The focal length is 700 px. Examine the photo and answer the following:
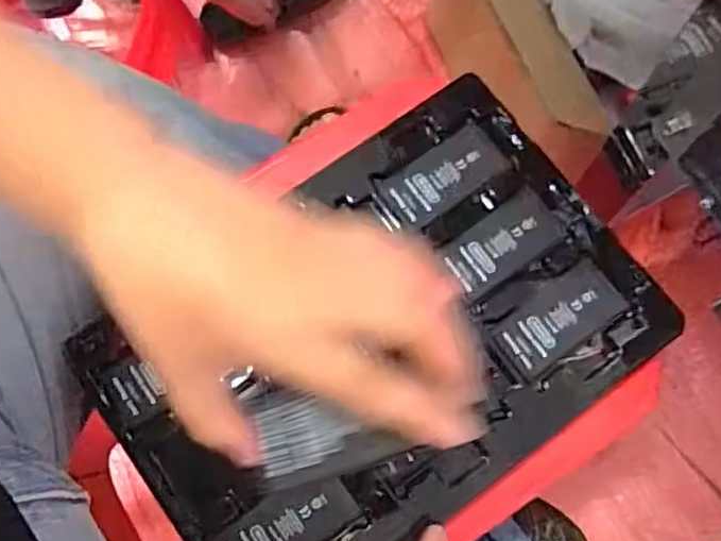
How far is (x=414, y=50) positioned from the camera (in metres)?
1.055

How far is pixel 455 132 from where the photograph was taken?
0.488 m

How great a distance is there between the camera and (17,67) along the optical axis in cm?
23.0

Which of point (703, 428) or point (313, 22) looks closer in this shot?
point (703, 428)

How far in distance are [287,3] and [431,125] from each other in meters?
0.689

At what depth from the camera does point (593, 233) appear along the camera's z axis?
0.463 meters

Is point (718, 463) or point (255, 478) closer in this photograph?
point (255, 478)

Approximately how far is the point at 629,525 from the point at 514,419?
0.560 metres

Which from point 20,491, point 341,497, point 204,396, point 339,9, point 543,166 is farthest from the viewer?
point 339,9

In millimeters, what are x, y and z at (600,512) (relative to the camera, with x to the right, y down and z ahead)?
(308, 310, 885)

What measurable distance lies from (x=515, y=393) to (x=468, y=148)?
0.171 metres

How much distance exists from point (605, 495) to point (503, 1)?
0.630 meters

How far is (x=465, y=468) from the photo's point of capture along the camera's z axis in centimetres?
43.2

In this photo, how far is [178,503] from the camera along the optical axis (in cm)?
42.9

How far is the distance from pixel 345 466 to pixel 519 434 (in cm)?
18.6

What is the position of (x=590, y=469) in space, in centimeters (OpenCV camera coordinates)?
(29.5, 25.4, 88.5)

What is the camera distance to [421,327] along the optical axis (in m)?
0.251

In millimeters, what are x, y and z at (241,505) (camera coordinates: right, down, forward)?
(-72, 143, 428)

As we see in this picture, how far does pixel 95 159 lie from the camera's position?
24.6cm

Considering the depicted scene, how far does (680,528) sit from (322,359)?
0.821 metres

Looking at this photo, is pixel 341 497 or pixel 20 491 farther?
pixel 341 497

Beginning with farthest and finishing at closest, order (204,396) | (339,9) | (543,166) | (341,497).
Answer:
1. (339,9)
2. (543,166)
3. (341,497)
4. (204,396)

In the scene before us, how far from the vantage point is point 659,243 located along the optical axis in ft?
2.877
